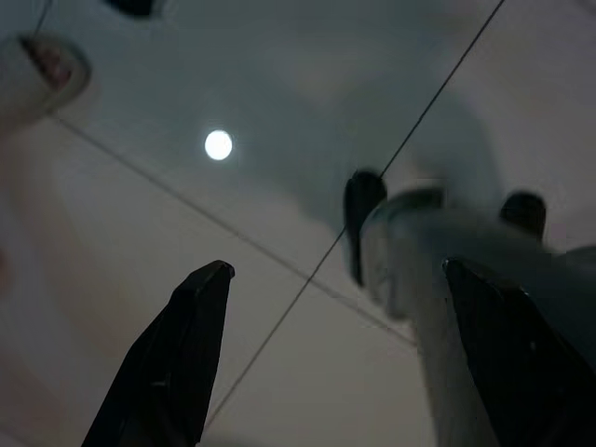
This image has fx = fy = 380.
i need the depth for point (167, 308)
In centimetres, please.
~8 centimetres
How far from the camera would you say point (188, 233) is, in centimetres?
~62 centimetres
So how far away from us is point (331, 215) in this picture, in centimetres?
~59 centimetres
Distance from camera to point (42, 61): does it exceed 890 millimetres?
Nope
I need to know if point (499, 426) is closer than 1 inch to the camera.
Nope
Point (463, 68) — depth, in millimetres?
~548 millimetres
